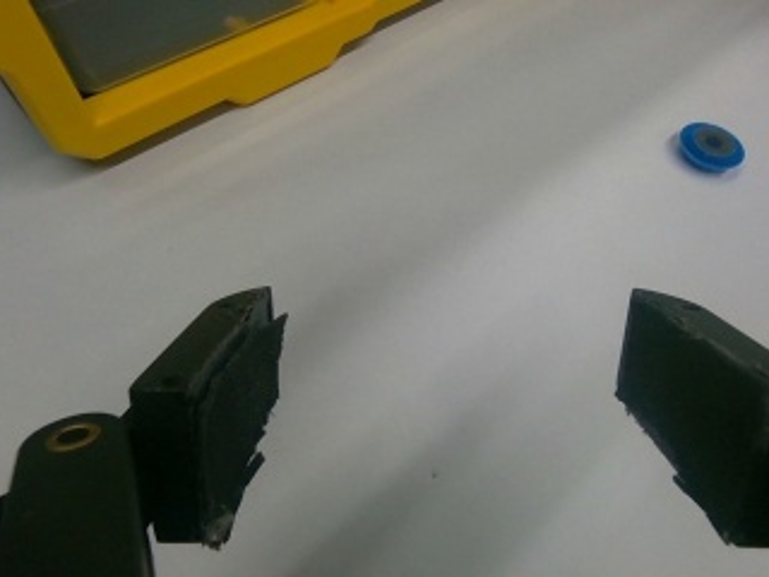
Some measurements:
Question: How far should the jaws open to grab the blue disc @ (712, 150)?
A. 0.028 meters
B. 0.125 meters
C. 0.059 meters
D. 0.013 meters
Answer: A

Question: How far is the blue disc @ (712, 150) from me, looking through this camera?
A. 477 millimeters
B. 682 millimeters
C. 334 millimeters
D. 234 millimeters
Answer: D

